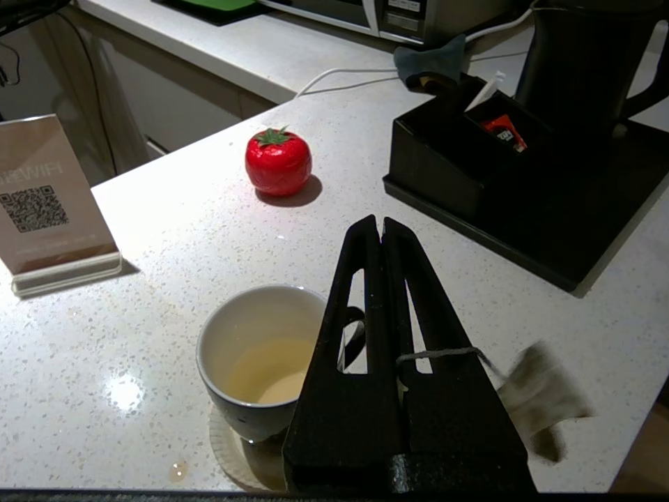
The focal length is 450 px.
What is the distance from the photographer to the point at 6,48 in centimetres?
132.3

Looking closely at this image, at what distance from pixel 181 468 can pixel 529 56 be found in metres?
0.554

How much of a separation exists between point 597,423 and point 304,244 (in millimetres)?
307

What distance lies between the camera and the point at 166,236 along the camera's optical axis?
497mm

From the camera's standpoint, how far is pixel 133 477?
31.1 centimetres

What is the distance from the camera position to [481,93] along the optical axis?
21.32 inches

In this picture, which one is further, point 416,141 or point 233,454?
point 416,141

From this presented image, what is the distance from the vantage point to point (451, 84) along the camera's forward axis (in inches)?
27.64

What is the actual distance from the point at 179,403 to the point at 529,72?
518 mm

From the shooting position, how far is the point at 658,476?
1.021 metres

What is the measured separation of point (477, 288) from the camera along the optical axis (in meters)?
0.434

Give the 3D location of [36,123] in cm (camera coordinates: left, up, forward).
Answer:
(24.0, 10.3, 36.3)

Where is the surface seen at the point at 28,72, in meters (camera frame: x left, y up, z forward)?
(0.960, 0.559, 1.414)

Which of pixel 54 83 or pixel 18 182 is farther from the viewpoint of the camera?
pixel 54 83

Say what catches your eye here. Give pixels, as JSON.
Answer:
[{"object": "greyish-green tea bag", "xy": [542, 394]}]

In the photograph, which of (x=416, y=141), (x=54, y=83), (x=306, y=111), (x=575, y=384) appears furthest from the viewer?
(x=54, y=83)

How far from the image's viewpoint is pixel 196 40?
91.6 cm

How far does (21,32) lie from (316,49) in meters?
1.060
